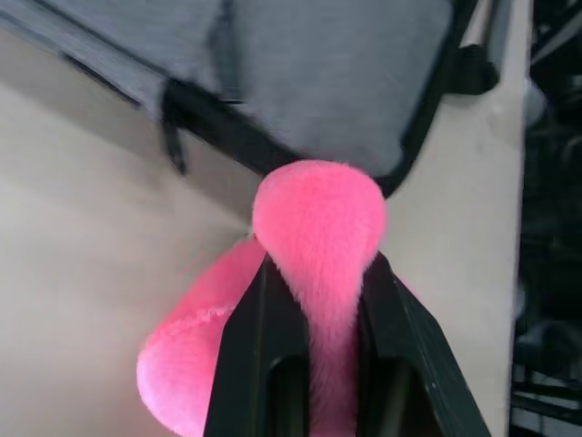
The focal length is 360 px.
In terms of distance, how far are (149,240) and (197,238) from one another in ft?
0.058

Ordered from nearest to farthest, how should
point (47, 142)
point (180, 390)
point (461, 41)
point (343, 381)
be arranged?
point (343, 381)
point (180, 390)
point (47, 142)
point (461, 41)

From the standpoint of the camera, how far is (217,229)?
143mm

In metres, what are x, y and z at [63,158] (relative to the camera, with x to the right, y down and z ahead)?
(-0.085, -0.022, 0.132)

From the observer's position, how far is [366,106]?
0.574ft

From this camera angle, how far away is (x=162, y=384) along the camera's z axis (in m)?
0.095

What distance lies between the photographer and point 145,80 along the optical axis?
138 millimetres

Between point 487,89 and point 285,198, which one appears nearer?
point 285,198

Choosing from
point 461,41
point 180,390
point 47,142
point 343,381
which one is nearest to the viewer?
point 343,381

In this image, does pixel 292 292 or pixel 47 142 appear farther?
pixel 47 142

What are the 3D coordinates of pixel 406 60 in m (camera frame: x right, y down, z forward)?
(0.062, -0.084, 0.192)

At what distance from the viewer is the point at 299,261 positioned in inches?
2.62

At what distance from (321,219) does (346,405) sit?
3.4cm

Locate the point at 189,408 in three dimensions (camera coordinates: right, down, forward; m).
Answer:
(-0.026, 0.049, 0.092)

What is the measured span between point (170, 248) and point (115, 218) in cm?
2.3

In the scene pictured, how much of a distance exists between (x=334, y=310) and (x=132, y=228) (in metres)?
0.098

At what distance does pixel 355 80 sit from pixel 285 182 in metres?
0.120

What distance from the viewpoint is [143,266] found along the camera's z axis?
132 millimetres

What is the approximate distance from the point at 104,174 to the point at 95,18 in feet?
0.195

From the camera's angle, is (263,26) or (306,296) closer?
(306,296)

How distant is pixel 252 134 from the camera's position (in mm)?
142

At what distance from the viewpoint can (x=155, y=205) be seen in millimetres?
138

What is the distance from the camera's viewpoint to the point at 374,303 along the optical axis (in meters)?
0.063
